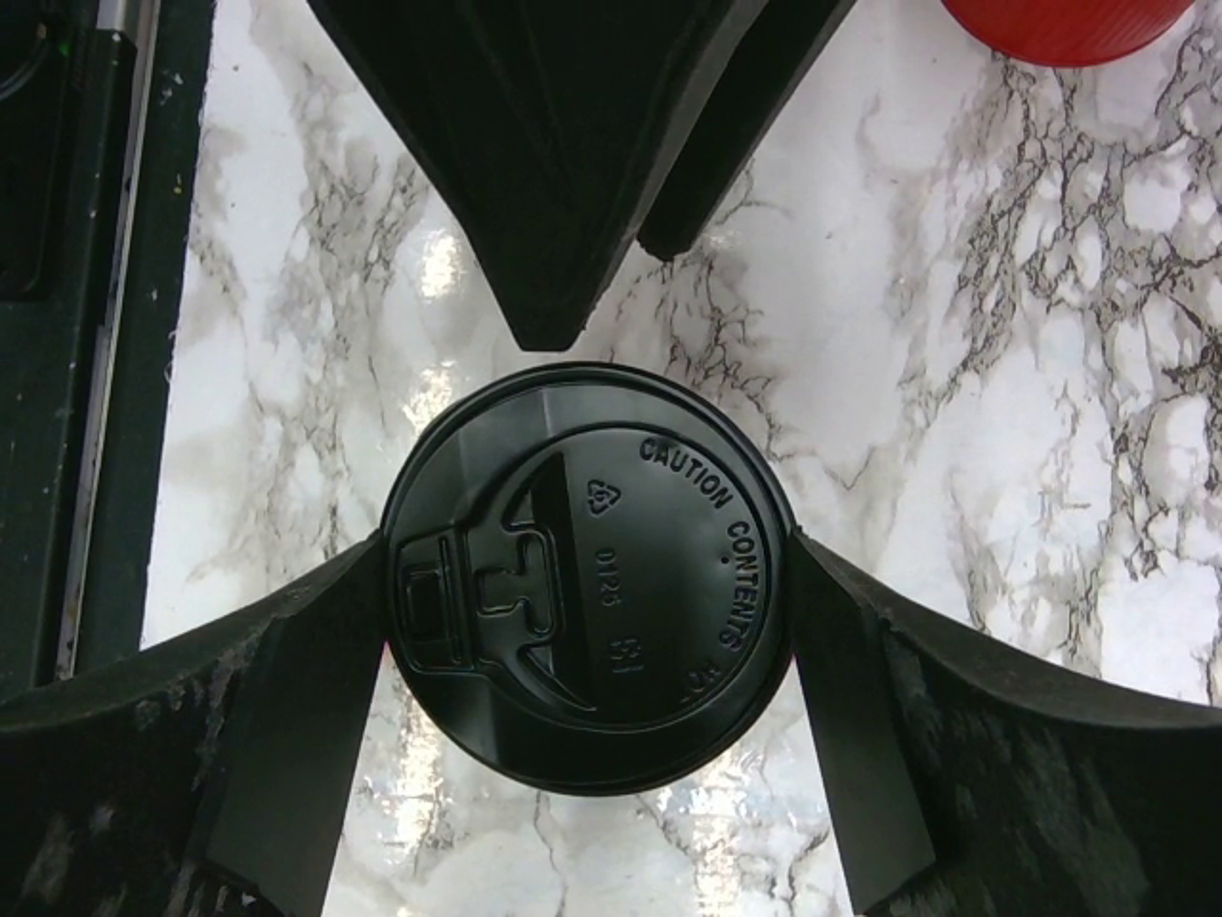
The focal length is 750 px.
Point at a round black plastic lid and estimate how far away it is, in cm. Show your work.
Position in the image: (587, 526)
Opposite edges: (588, 365), (588, 793)
Apparent span = 793 − 365 = 428 px
Actual span ≈ 8.4 cm
Distance from the camera = focal length × actual span ÷ apparent span = 750 × 8.4 ÷ 428 = 14.7 cm
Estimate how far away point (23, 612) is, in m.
0.27
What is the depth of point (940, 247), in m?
0.27
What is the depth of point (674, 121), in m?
0.10
